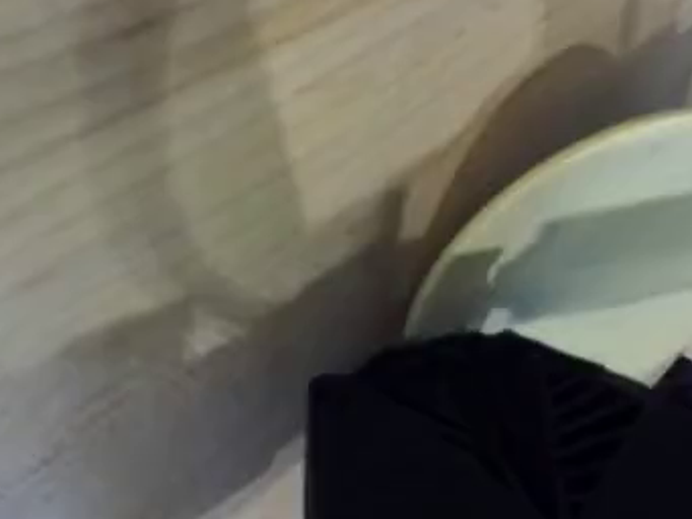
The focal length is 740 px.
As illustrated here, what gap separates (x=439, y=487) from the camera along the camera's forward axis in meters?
0.136

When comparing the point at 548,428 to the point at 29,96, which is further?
the point at 548,428

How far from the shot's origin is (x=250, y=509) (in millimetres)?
178

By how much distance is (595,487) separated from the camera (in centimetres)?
14.2

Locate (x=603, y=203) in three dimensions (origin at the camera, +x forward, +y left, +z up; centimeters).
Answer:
(18.8, -6.3, 1.3)

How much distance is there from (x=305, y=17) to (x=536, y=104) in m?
0.094

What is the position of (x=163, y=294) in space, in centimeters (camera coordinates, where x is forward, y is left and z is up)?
(12.1, 3.1, -0.6)

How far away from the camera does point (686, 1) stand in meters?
0.239

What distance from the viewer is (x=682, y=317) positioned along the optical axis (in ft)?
0.712

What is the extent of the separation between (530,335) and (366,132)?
8.9 centimetres

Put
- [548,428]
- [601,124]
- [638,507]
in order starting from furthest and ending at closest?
[601,124] → [548,428] → [638,507]

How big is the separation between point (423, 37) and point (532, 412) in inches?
3.29

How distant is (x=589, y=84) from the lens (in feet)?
0.699

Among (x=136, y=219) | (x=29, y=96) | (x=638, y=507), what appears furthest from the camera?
(x=638, y=507)

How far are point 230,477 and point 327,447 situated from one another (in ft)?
0.106

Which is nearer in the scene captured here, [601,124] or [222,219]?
[222,219]

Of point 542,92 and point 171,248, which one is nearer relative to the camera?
point 171,248

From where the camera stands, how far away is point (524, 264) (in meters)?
0.191

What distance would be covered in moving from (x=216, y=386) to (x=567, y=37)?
4.80 inches

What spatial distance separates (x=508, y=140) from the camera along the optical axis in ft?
0.626

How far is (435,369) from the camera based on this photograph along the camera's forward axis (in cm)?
17.3

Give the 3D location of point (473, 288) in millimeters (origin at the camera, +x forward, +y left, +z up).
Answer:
(190, -32, -8)

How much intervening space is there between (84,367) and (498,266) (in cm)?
11.0
